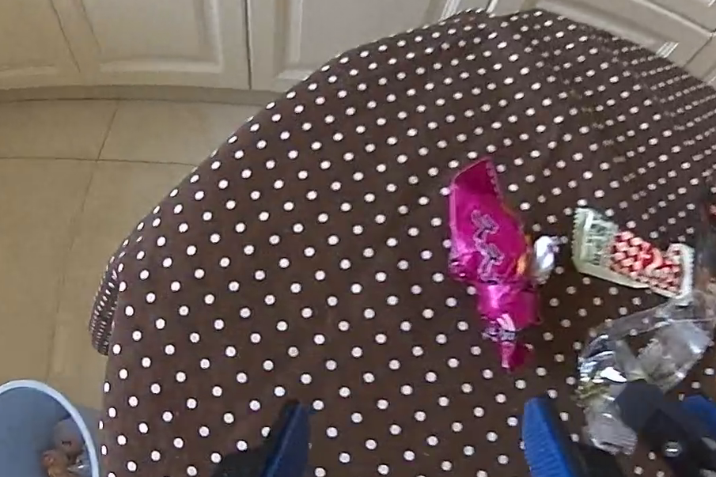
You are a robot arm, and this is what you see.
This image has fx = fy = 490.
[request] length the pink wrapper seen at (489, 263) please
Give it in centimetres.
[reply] 6.8
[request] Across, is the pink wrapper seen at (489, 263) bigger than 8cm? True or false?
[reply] False
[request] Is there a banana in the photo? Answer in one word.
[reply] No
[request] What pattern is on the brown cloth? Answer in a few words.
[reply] White polka dots
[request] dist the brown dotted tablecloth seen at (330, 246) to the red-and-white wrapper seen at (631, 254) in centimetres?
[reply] 15.6
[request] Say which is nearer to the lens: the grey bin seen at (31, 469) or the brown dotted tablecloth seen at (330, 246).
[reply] brown dotted tablecloth
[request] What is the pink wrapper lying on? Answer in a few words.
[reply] The brown tablecloth
